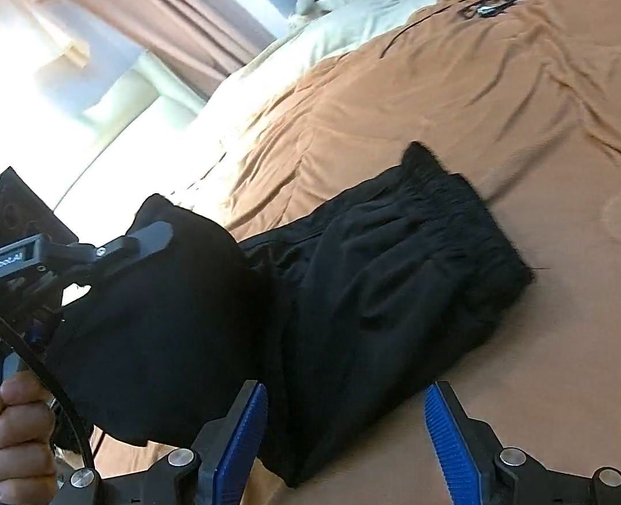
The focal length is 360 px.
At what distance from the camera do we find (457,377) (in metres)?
0.20

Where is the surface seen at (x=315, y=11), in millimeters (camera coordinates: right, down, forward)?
(-6, -892, 1142)

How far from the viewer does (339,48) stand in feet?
2.66

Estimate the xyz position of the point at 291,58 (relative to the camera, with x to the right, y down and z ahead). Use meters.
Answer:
(-0.065, -0.555, 0.947)

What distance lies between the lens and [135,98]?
4.233 feet

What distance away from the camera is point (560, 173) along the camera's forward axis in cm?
21.3

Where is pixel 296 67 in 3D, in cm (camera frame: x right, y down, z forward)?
(-4.8, -50.0, 90.5)

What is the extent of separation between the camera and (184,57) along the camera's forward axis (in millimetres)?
1268

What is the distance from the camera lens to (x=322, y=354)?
0.21 m

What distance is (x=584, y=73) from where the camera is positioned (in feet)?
0.80

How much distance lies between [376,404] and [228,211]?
1.603ft

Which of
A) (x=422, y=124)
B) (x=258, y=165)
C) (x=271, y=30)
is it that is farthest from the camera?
(x=271, y=30)

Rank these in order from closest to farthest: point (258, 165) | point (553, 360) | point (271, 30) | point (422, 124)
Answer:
point (553, 360) < point (422, 124) < point (258, 165) < point (271, 30)

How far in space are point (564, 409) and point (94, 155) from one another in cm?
147.9

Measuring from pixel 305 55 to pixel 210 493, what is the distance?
1.00 m

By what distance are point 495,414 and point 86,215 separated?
135.1 cm

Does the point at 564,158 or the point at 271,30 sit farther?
the point at 271,30

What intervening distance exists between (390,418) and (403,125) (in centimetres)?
31.0

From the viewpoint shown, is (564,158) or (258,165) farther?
(258,165)

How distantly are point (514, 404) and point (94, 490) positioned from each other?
0.19 metres

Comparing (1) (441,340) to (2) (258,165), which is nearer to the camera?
(1) (441,340)

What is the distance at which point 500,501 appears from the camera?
0.05 meters

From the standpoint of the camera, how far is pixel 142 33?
1.17 metres
